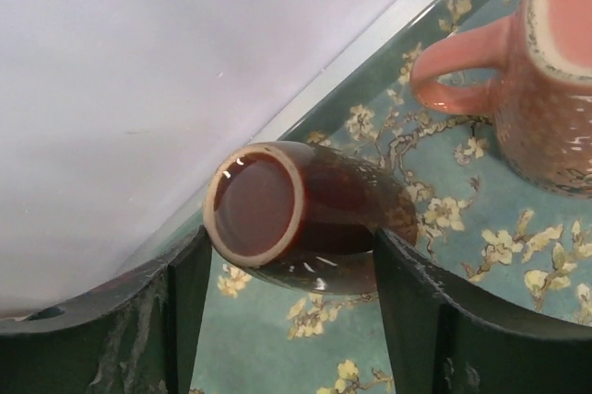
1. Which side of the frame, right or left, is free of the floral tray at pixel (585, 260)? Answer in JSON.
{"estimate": "left"}
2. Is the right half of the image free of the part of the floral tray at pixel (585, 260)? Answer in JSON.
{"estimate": "no"}
